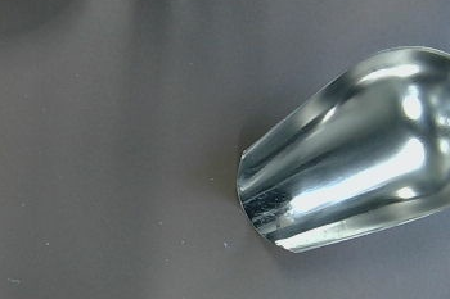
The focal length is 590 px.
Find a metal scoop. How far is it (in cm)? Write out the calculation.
Position in the image: (372, 155)
Endpoints: (376, 54), (424, 216)
Size in pixels = √((424 - 376)² + (216 - 54)²) = 169 px
True size ≈ 10.1 cm
Distance from the camera = focal length × true size / size in pixels = 590 × 10.1 / 169 = 35.3 cm
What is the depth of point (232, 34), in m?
0.39
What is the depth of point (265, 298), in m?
0.38
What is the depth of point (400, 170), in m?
0.35
